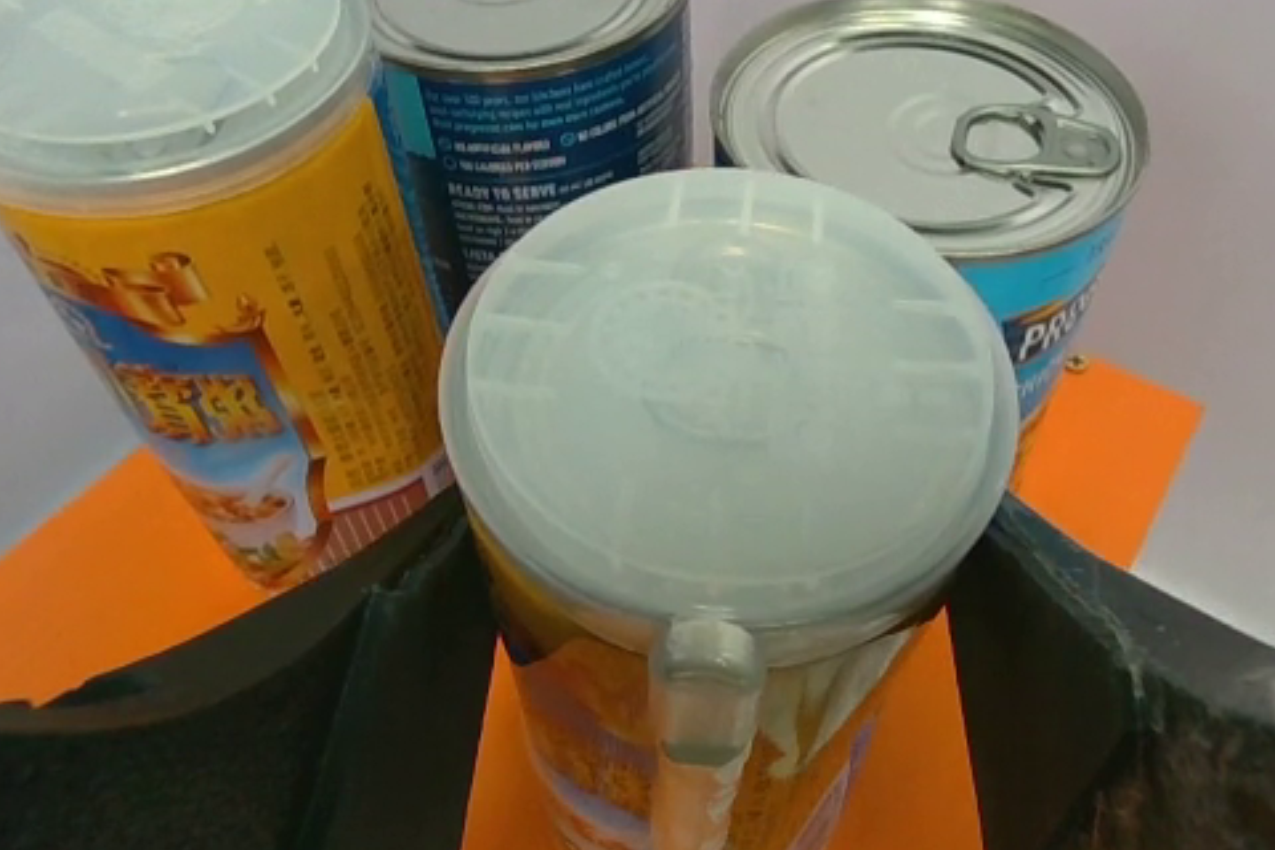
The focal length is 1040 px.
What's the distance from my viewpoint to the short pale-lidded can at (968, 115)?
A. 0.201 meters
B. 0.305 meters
A.
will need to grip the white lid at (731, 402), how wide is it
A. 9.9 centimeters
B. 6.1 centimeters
B.
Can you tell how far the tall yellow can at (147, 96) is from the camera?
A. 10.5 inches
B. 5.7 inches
B.
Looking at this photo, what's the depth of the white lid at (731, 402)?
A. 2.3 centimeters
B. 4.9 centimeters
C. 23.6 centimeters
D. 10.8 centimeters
D.
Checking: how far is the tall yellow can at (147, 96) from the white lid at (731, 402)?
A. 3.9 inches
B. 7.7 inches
A.
